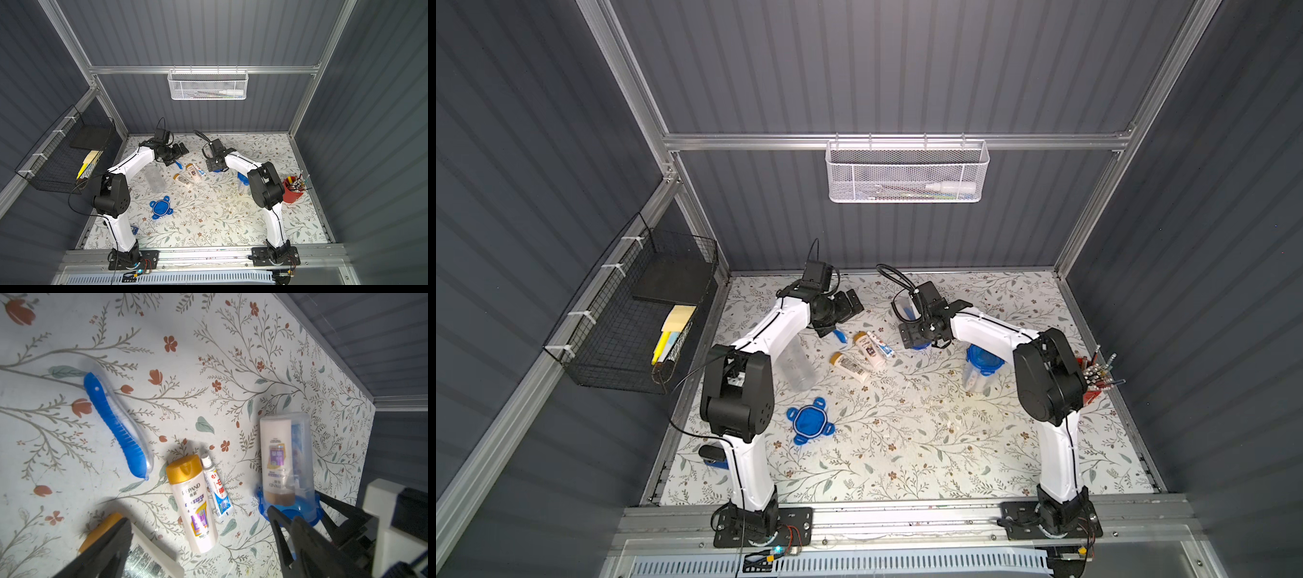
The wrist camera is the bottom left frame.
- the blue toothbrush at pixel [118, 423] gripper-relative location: 3 inches left, 1 inch up, 3 inches forward
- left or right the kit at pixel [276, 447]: right
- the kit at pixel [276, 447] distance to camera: 9 inches
